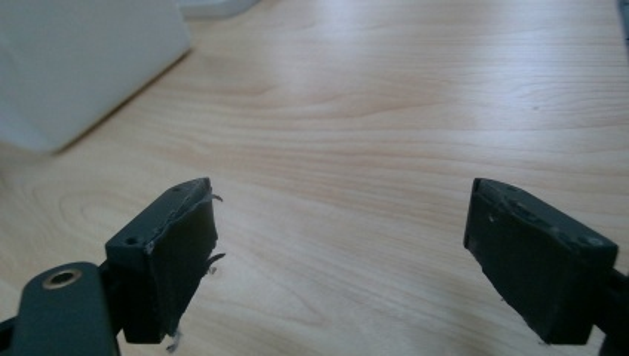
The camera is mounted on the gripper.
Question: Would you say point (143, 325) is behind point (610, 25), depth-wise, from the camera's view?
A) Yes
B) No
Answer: B) No

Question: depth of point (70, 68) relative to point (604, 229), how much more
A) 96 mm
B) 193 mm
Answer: A) 96 mm

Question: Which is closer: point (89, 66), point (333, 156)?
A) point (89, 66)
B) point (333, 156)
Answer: B) point (333, 156)

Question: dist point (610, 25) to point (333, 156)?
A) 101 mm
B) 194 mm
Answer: B) 194 mm

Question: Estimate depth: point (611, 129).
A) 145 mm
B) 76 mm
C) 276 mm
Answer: A) 145 mm

